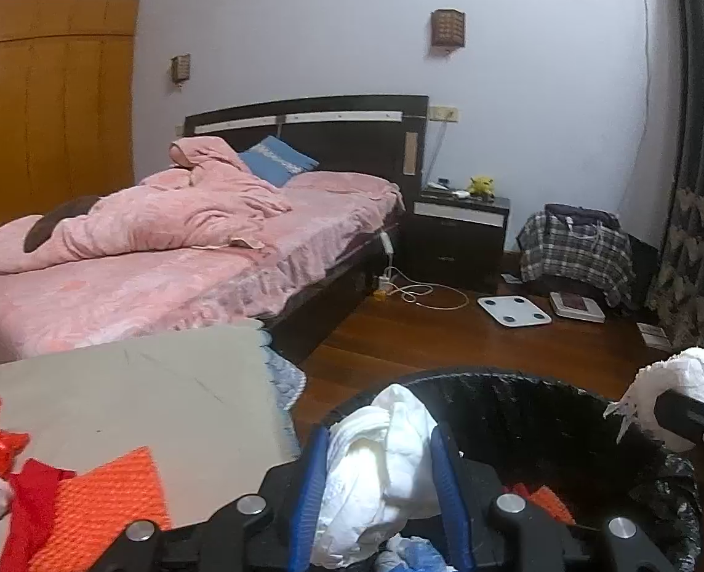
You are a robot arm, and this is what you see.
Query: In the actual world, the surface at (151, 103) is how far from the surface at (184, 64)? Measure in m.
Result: 0.57 m
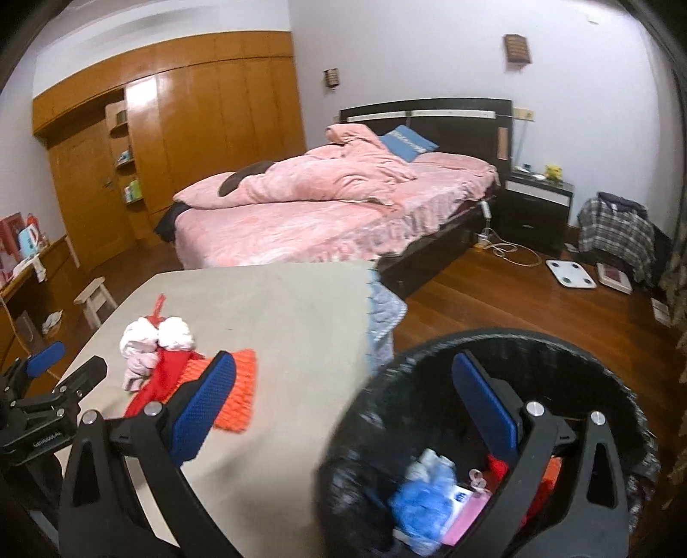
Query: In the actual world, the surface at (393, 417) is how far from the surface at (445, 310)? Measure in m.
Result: 0.96 m
